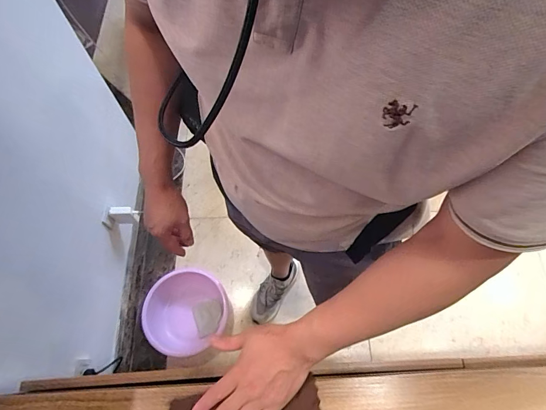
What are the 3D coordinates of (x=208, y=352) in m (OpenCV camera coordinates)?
(-0.231, 0.529, 1.271)

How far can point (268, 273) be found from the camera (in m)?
1.390

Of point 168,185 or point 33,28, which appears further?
point 33,28

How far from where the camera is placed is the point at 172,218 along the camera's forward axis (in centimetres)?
57.6

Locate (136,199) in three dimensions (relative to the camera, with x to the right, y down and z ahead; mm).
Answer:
(-525, -21, 1375)

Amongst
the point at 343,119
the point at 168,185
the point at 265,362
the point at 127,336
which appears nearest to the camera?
the point at 343,119

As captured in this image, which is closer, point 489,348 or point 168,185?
point 168,185

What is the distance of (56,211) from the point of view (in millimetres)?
1050

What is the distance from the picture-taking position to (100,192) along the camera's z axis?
121.0cm

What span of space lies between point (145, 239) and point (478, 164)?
1.394 meters

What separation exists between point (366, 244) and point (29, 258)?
874 millimetres

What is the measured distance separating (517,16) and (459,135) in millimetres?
74

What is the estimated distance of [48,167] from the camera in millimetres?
1028

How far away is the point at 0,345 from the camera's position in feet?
2.635

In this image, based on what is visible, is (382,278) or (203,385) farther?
(203,385)

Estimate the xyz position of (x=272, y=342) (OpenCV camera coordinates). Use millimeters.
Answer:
(-1, 184, 472)

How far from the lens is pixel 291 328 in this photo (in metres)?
0.461

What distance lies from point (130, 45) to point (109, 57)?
1.634 m

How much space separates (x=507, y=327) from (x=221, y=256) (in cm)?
111.4

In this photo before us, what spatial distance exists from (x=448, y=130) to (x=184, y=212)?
0.449 metres

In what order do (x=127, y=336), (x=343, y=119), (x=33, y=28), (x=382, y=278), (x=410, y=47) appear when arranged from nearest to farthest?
(x=410, y=47)
(x=343, y=119)
(x=382, y=278)
(x=33, y=28)
(x=127, y=336)

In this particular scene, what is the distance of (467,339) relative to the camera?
4.238 ft

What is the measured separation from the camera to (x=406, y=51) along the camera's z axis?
0.654ft
